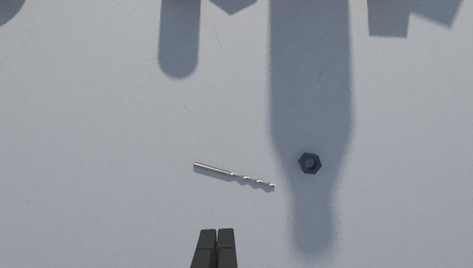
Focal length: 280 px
| forward gap from the fingertips along the gripper's pointing direction to the nut at (315, 165) | 9.3cm |
| tool-frame up/down offset to the nut at (315, 165) | 1.8cm up |
| the drill bit at (231, 174) separation from fingertips | 9.3cm |
